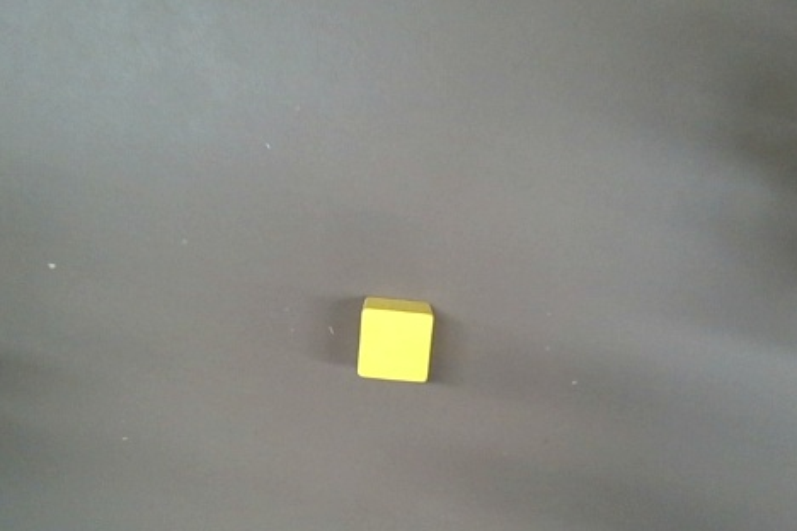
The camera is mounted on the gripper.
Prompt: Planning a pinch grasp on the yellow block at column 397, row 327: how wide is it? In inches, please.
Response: 1.9 inches

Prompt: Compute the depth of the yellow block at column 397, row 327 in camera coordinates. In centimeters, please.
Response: 45.4 centimeters

